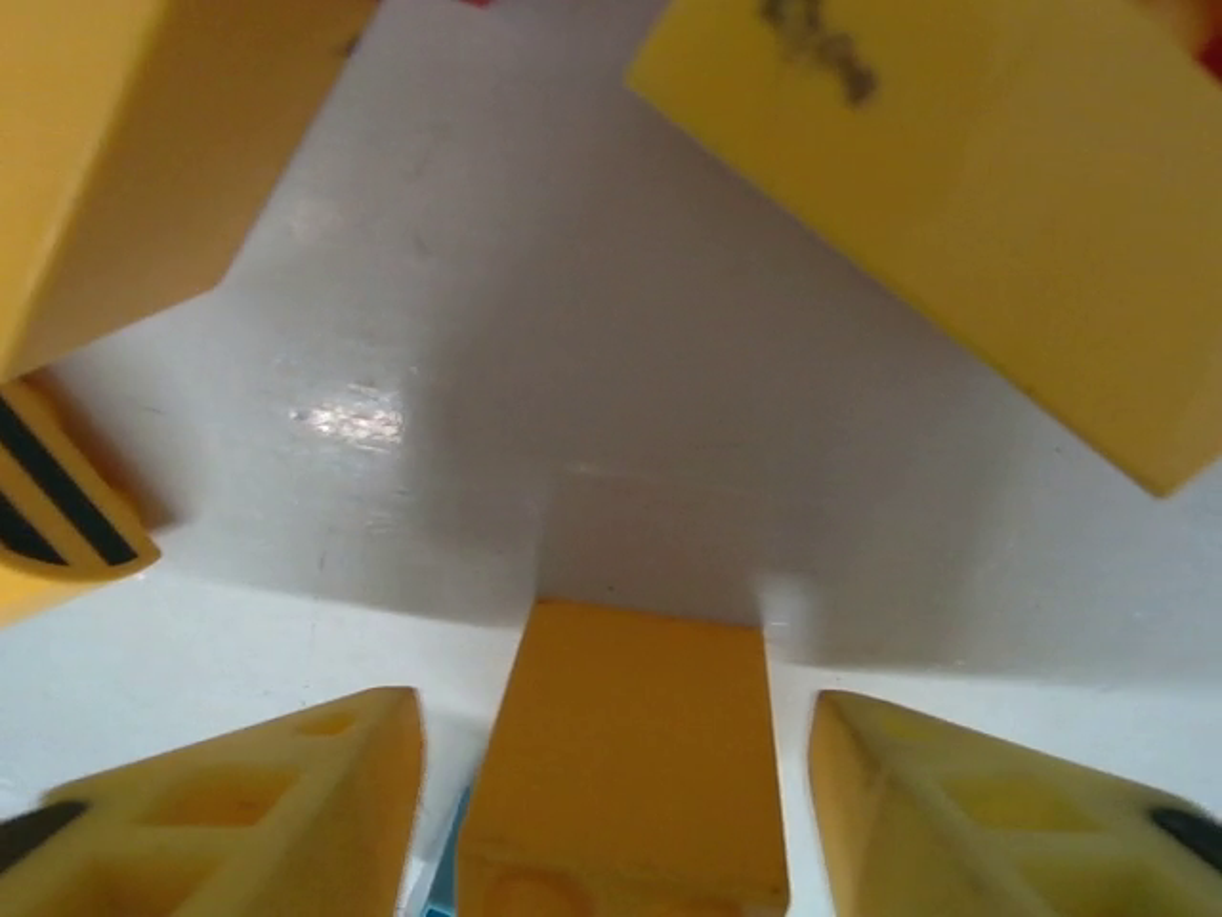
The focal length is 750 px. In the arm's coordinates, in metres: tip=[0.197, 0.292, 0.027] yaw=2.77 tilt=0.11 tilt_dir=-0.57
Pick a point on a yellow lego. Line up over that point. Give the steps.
Yellow lego: pixel (629, 805)
Going straight down, the gripper lands at: (618, 726)
Offset right in the picture ≈ 0.004 m
Offset up in the picture ≈ 0.007 m (measured in the arm's xy plane; from this camera angle, the point appears below the landing spot)
Picture right, in the arm's axes = (cos(yaw), sin(yaw)) = (cos(2.77), sin(2.77)) = (-0.932, 0.363)
Picture up, in the arm's axes = (-sin(yaw), cos(yaw)) = (-0.363, -0.932)
Move = offset right × picture right + offset up × picture up = 0.004 × (-0.932, 0.363) + 0.007 × (-0.363, -0.932) = (-0.006, -0.005) m
Target = tip + move = (0.197, 0.292) + (-0.006, -0.005) = (0.191, 0.287) m
Distance to move = √((-0.006)² + (-0.005)²) = 0.008 m
Lined up already (within 0.02 m)? 0.008 < 0.02, so yes
